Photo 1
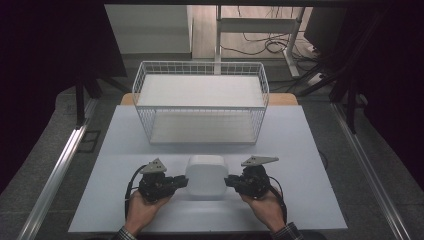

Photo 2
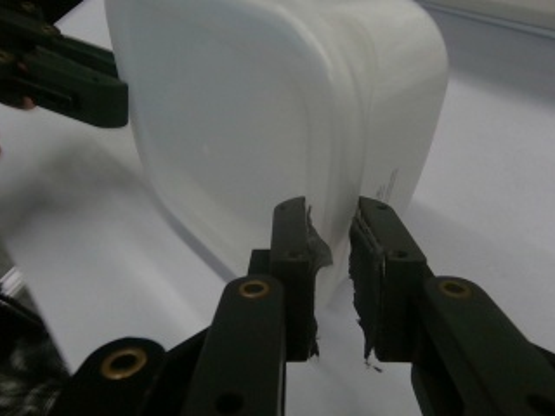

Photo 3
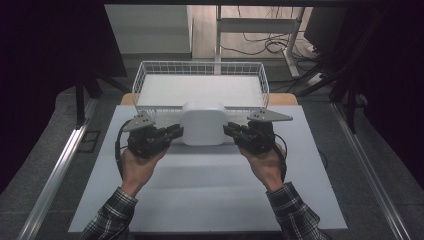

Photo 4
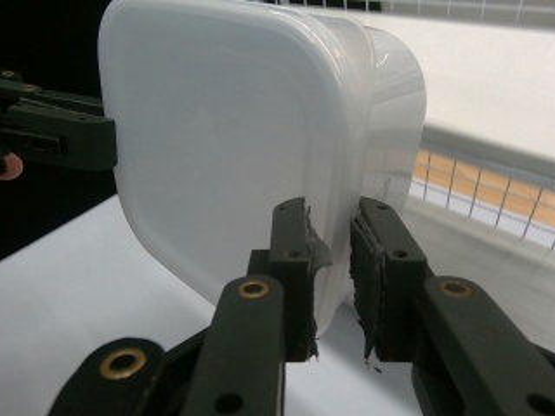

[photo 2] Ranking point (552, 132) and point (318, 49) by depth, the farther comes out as point (552, 132).
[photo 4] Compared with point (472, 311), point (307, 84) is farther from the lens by 4 centimetres.
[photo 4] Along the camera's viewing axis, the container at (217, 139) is 14 centimetres out.
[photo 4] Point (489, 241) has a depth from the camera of 35 centimetres.
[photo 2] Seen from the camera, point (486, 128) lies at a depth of 19 centimetres.
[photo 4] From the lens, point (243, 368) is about 5 centimetres away.
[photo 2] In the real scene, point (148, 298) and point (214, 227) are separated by 6 centimetres, point to point.
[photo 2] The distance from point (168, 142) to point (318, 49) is 11 centimetres.
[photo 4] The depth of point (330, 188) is 11 centimetres.
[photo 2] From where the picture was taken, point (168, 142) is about 18 centimetres away.
